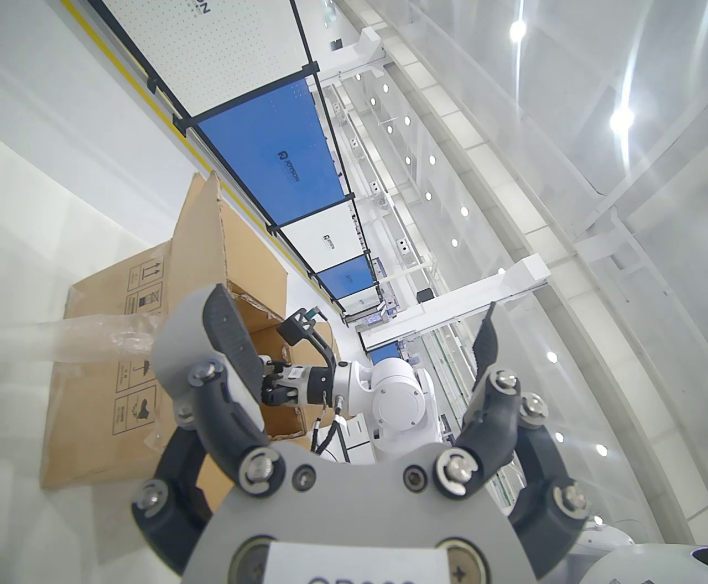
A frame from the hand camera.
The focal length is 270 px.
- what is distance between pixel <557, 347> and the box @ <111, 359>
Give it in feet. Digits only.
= 28.0
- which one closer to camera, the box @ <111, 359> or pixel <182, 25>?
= box @ <111, 359>
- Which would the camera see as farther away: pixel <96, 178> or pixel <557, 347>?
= pixel <557, 347>
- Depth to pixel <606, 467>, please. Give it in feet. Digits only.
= 19.2
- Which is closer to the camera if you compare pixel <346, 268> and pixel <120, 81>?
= pixel <120, 81>
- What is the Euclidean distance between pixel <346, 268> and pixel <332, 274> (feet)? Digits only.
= 0.9
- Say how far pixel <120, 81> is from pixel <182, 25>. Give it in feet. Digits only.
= 1.7
